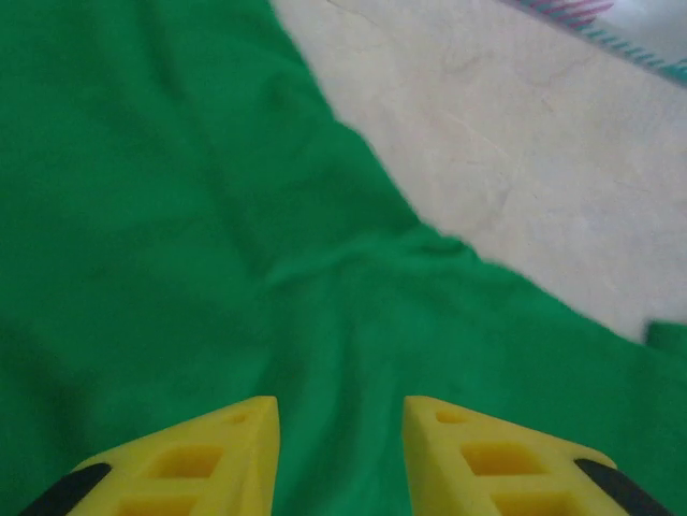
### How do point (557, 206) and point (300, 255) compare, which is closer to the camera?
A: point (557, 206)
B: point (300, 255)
B

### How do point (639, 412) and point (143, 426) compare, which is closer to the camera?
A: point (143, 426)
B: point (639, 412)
A

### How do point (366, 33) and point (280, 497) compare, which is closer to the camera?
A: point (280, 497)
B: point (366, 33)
A

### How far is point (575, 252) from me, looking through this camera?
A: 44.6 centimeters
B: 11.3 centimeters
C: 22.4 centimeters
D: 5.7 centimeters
C

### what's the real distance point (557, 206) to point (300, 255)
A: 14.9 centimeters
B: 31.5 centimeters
A

